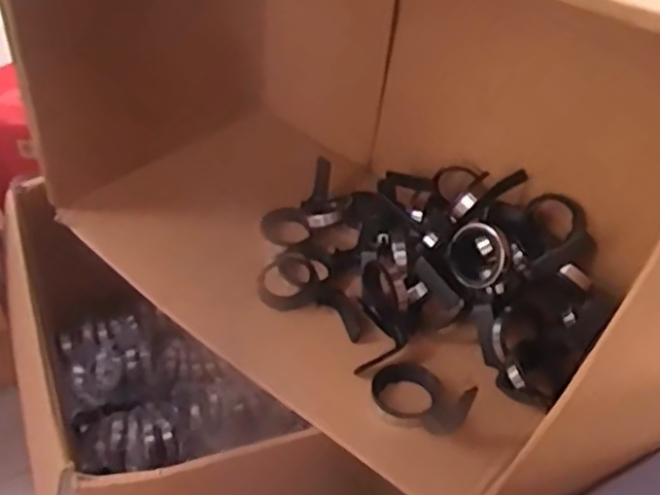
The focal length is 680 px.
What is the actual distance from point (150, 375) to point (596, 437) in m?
0.665

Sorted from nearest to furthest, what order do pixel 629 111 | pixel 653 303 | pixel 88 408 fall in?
pixel 653 303 → pixel 629 111 → pixel 88 408

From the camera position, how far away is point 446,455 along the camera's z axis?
653mm

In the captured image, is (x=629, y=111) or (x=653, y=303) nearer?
(x=653, y=303)

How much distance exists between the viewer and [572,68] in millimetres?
793

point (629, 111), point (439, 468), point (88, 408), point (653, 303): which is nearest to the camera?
point (653, 303)

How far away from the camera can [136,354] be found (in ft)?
3.313

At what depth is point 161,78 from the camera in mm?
1128

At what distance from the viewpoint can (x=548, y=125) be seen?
2.697ft

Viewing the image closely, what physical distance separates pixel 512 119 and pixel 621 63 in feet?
0.454

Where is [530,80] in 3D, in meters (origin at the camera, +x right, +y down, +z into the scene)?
(0.243, -0.202, 0.821)

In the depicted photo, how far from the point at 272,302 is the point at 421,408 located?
0.220 meters

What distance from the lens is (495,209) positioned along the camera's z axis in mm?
800

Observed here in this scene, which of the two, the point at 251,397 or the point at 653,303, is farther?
the point at 251,397

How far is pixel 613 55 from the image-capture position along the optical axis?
765 mm

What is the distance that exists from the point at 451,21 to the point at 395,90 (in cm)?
11.4

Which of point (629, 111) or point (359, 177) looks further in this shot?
point (359, 177)

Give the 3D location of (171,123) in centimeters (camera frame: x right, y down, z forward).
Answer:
(-27.4, -21.5, 118.4)

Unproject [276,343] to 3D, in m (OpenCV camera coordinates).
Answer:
(-0.061, 0.110, 0.776)

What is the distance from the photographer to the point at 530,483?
0.529 metres

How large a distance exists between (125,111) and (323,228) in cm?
46.3

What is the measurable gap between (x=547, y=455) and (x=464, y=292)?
285 mm

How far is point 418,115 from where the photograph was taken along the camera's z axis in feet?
2.939
